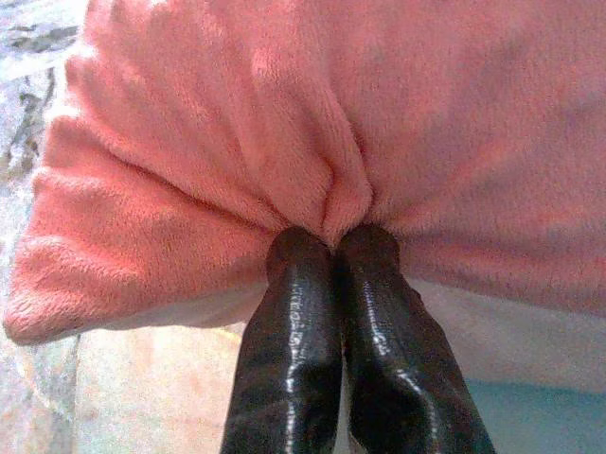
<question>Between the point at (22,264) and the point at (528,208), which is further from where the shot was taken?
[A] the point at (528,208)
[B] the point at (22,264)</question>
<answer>[B]</answer>
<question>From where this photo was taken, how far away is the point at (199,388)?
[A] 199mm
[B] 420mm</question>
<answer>[B]</answer>
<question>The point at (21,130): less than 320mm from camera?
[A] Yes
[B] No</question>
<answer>[B]</answer>
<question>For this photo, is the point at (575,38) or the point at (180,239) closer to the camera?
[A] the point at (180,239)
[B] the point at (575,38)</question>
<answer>[B]</answer>
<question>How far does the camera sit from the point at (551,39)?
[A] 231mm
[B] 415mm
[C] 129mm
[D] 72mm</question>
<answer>[D]</answer>
